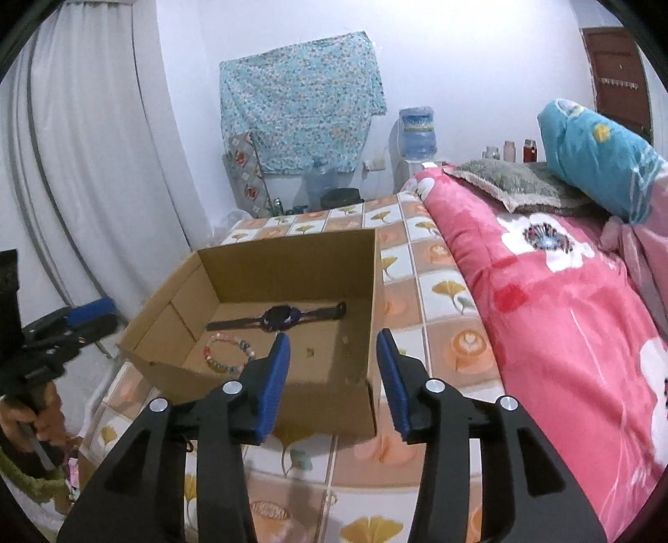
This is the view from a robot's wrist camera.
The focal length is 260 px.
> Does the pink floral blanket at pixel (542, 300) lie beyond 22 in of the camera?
No
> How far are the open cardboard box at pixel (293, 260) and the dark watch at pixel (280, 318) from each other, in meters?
I'd say 0.087 m.
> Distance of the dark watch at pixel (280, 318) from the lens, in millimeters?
Its depth is about 365 mm.
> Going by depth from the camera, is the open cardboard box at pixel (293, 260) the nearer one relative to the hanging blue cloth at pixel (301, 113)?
Yes
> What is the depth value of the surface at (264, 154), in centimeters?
Approximately 191.8 cm.
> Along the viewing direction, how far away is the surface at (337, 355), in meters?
0.310 m or so.
